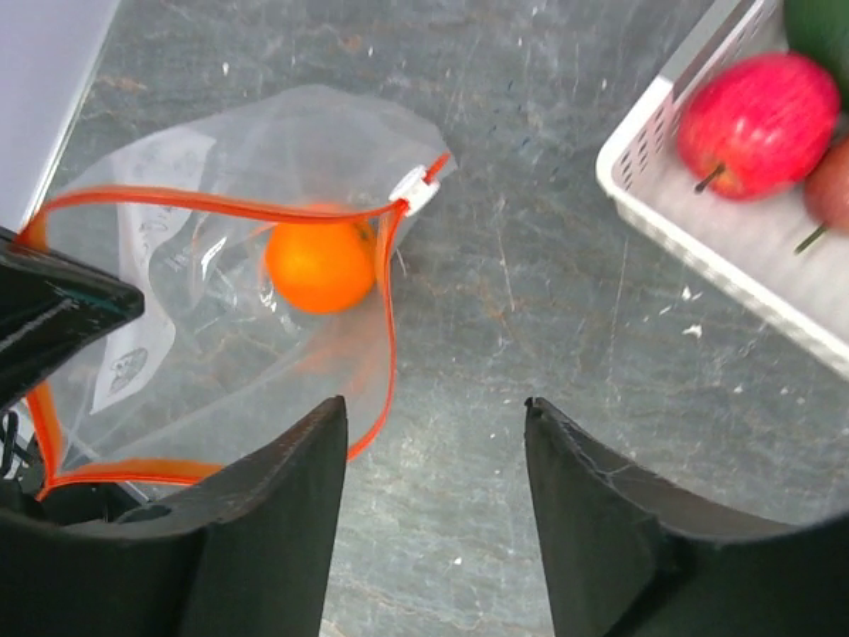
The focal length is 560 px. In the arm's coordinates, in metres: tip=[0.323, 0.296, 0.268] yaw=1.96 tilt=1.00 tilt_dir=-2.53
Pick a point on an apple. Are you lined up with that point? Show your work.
Apple: pixel (757, 119)
Where the gripper would land if lowered vertically: (551, 390)
Offset right in the picture ≈ 0.120 m
Offset up in the picture ≈ 0.145 m
Picture right, in the arm's axes = (cos(yaw), sin(yaw)) = (cos(1.96), sin(1.96)) = (-0.379, 0.925)
Picture up, in the arm's axes = (-sin(yaw), cos(yaw)) = (-0.925, -0.379)
Move = offset right · picture right + offset up · picture up = 0.120 · (-0.379, 0.925) + 0.145 · (-0.925, -0.379) = (-0.180, 0.056) m
Goal = tip + move = (0.323, 0.296) + (-0.180, 0.056) = (0.143, 0.352) m
Length of the move = √((-0.180)² + 0.056²) = 0.189 m
Lined up (within 0.02 m)? 0.189 ≥ 0.02, so no
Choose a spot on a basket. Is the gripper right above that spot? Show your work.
Basket: pixel (669, 162)
Where the gripper would land if lowered vertically: (551, 390)
Offset right in the picture ≈ 0.082 m
Offset up in the picture ≈ 0.155 m
Picture right, in the arm's axes = (cos(yaw), sin(yaw)) = (cos(1.96), sin(1.96)) = (-0.379, 0.925)
Picture up, in the arm's axes = (-sin(yaw), cos(yaw)) = (-0.925, -0.379)
Move = offset right · picture right + offset up · picture up = 0.082 · (-0.379, 0.925) + 0.155 · (-0.925, -0.379) = (-0.174, 0.017) m
Goal = tip + move = (0.323, 0.296) + (-0.174, 0.017) = (0.149, 0.313) m
Length of the move = √((-0.174)² + 0.017²) = 0.175 m
Lined up (within 0.02 m)? 0.175 ≥ 0.02, so no
